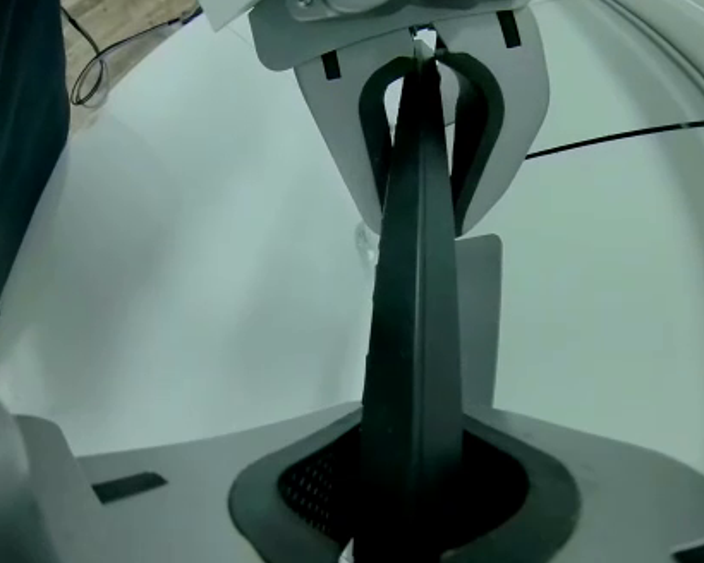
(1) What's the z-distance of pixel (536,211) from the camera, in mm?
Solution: About 553 mm.
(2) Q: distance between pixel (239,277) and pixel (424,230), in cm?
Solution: Straight line: 30.8 cm.
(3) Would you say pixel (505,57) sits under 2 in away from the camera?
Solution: no
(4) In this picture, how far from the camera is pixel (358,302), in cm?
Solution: Roughly 47.2 cm.
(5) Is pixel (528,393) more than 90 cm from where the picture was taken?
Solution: no
